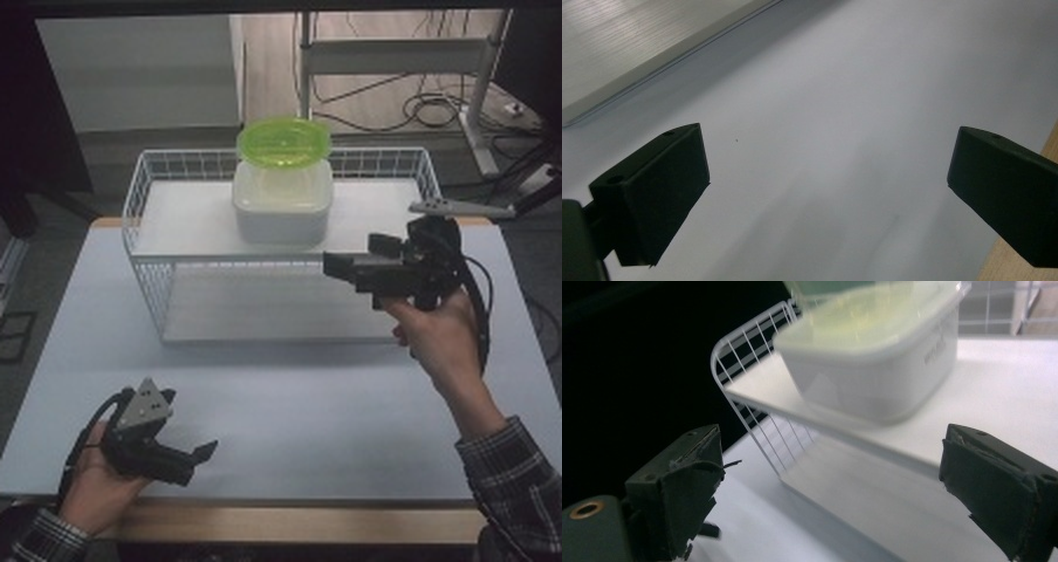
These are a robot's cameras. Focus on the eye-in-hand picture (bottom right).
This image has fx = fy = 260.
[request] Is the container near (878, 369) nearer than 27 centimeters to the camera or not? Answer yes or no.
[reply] Yes
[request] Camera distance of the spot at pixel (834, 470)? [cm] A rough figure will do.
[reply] Depth: 41 centimeters.
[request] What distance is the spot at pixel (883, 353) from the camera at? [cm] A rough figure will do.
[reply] Close to 15 centimeters.
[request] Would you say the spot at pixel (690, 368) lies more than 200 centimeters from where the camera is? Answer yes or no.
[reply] No
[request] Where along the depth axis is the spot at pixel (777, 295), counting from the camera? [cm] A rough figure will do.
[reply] 127 centimeters, roughly.
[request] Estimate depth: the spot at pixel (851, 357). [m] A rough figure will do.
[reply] The spot at pixel (851, 357) sits about 0.15 meters away.
